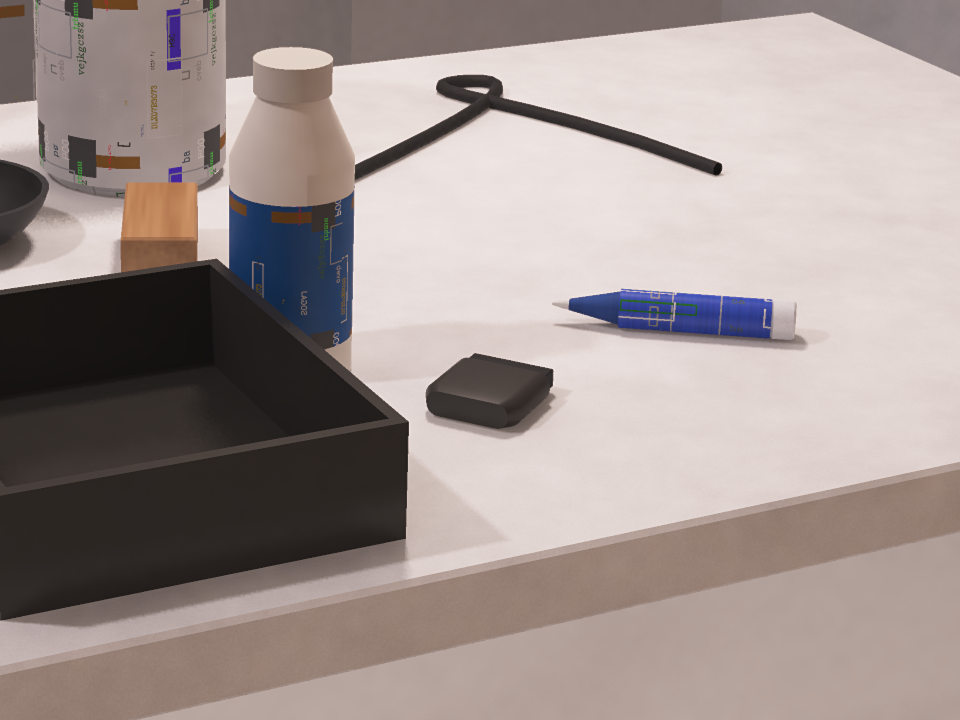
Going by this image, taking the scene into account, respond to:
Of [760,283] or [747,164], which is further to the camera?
[747,164]

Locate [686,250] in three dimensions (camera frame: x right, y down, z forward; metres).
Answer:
(0.092, -0.049, 1.167)

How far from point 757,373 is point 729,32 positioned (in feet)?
1.659

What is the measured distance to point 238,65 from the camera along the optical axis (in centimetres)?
352.3

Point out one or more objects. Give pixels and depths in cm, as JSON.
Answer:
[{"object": "marker", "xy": [689, 313], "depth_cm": 106.7}, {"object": "block", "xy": [159, 225], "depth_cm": 109.8}]

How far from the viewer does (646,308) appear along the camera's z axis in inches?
42.05

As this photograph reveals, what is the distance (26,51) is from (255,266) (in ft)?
8.309

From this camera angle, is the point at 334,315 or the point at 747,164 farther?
the point at 747,164

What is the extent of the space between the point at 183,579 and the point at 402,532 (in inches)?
3.15

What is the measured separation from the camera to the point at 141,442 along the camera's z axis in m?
0.951

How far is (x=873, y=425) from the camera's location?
3.268 ft

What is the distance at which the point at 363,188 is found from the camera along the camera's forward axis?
1229 mm

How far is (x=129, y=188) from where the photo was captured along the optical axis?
1.140m

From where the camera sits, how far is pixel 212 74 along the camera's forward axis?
3.948 feet

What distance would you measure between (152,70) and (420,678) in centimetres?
117.3

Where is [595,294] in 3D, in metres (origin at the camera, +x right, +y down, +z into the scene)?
(0.049, -0.028, 1.113)

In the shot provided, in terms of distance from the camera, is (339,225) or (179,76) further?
(179,76)

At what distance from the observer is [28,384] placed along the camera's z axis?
3.243 ft
